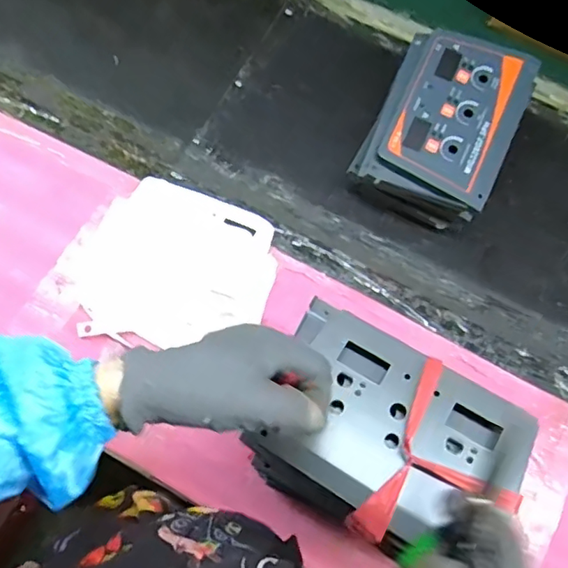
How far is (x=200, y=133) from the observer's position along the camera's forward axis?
0.70 meters

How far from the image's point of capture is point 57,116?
2.325 ft

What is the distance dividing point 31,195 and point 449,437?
1.814 feet

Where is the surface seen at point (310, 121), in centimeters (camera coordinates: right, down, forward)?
(3.4, -21.3, 71.8)

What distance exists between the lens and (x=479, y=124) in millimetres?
603

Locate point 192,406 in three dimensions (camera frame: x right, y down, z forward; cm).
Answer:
(-5.3, 7.1, 31.6)

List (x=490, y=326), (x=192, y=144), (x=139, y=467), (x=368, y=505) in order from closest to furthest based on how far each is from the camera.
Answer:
(x=368, y=505)
(x=139, y=467)
(x=490, y=326)
(x=192, y=144)

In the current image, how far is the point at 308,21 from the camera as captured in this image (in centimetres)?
76.2

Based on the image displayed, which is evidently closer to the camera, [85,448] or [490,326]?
[85,448]

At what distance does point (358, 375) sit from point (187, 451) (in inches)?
9.61

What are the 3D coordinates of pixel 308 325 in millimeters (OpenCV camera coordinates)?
(20, 35, 462)

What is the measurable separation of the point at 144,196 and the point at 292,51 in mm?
295

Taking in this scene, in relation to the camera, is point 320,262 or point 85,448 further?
point 320,262

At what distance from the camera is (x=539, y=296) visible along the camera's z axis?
25.21 inches

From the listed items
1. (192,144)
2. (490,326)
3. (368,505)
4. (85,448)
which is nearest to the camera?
(85,448)

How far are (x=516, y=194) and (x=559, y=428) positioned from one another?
0.939 feet

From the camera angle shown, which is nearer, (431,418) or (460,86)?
(431,418)

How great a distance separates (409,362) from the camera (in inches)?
17.08

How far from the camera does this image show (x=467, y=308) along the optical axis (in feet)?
2.08

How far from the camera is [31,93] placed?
71.7cm

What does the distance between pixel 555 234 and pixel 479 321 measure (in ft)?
0.51

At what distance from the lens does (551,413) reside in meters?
0.59

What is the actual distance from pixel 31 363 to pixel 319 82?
0.57 m
